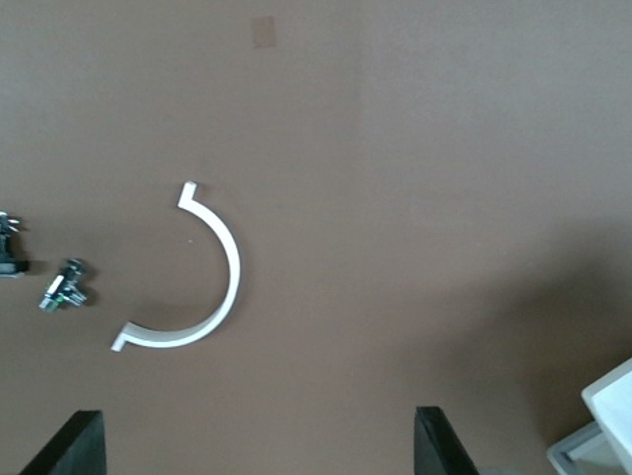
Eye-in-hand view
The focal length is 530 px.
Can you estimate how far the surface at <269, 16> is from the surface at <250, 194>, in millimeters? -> 178
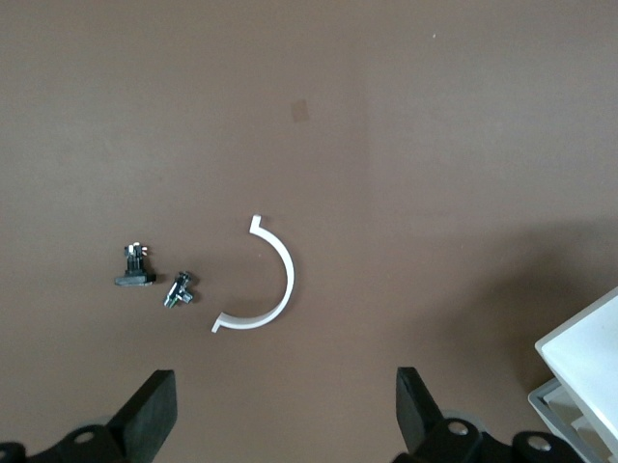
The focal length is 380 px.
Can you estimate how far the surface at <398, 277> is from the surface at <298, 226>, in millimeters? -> 171
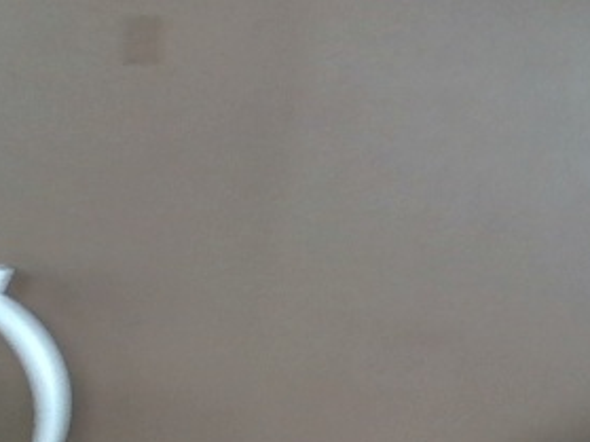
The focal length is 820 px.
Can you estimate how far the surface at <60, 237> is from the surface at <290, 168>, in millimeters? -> 151
